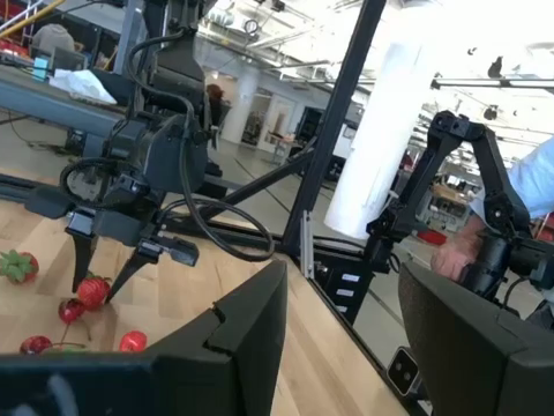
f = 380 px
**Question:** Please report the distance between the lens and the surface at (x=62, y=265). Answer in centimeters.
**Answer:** 49 centimeters

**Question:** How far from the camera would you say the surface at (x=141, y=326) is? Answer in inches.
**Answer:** 17 inches

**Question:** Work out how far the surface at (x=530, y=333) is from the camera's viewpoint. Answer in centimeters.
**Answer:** 6 centimeters

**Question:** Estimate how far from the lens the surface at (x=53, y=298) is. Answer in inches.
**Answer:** 17 inches

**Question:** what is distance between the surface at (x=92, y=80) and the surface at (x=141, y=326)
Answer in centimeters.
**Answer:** 95 centimeters

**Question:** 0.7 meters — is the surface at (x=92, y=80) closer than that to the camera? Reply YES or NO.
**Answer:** NO

